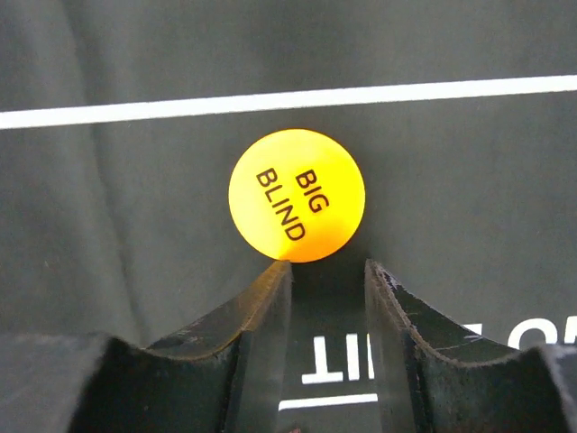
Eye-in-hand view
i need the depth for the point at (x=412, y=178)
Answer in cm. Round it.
14 cm from the camera.

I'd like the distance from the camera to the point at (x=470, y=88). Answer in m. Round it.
I'd estimate 0.13 m.

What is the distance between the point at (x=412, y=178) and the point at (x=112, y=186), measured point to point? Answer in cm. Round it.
I'd say 11 cm.

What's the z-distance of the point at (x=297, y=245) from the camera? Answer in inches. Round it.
Roughly 6 in.

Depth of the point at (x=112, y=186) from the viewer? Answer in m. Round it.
Estimated at 0.15 m.

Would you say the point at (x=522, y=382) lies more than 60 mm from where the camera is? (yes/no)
No.

